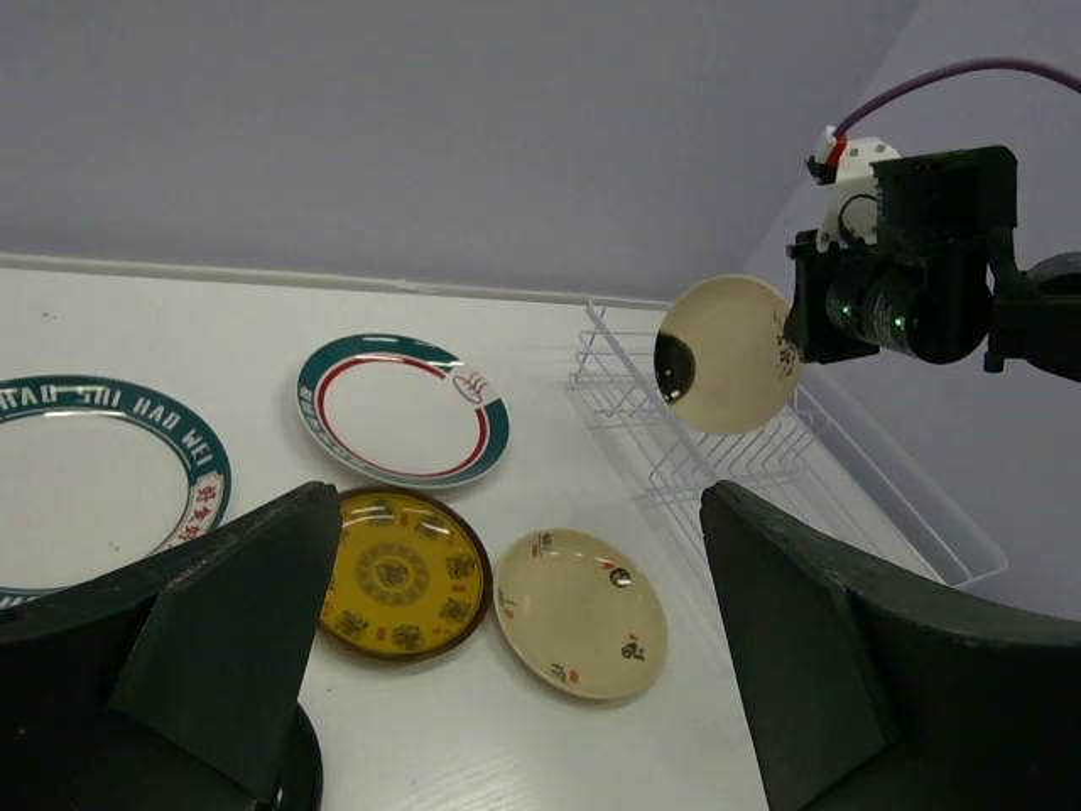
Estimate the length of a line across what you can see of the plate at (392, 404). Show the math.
True span: about 19.4 cm
Edge pixels: (303, 371), (502, 451)
Apparent span = sqrt((502 - 303)^2 + (451 - 371)^2) = 214 px
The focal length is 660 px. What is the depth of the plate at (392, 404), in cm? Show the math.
Depth = focal length * true span / apparent span = 660 * 19.4 / 214 = 59.8 cm
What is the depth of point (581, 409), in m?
0.74
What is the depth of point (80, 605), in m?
0.08
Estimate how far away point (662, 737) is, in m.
0.49
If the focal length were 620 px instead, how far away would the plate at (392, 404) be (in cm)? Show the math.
Depth = focal length * true span / apparent span = 620 * 19.4 / 214 = 56.2 cm
